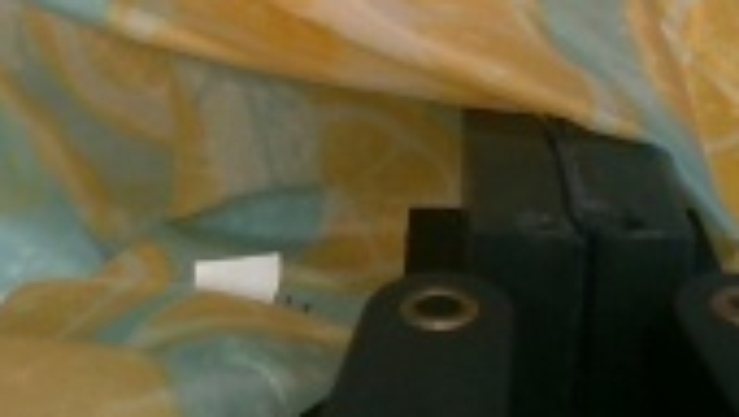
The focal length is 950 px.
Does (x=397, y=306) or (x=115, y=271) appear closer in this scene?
(x=397, y=306)

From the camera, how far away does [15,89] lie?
0.10 meters

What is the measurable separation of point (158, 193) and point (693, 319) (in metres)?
0.06

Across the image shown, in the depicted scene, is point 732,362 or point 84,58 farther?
point 84,58

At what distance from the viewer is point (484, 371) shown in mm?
65

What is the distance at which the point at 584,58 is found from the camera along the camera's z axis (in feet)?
0.31

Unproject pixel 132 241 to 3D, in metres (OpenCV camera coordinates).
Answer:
(-0.025, 0.003, 0.104)

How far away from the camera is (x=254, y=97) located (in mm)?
99

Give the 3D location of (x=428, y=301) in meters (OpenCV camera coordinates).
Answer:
(0.005, 0.007, 0.074)

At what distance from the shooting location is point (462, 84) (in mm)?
95

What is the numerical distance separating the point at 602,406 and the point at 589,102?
1.20 inches

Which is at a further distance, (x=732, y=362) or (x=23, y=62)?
(x=23, y=62)

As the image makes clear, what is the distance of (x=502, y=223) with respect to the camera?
0.08m

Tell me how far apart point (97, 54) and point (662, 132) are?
5.8 centimetres

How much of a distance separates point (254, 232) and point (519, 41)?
0.04 meters

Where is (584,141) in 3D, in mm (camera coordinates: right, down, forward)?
(21, -7, 92)

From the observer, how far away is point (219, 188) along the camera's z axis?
0.338 ft

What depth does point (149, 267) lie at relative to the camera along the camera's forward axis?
102mm

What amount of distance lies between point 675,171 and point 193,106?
49mm

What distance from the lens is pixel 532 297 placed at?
78mm

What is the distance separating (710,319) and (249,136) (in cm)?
5.2
